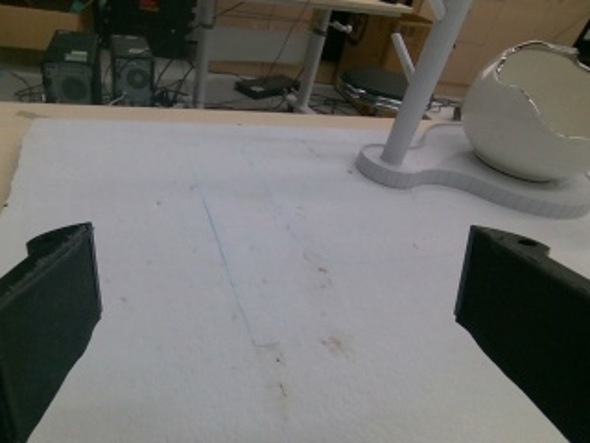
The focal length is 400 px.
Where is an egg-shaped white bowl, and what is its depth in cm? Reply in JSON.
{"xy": [559, 137], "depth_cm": 32.0}
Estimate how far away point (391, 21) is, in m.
2.017
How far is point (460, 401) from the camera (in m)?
0.189
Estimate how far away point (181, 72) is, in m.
2.371
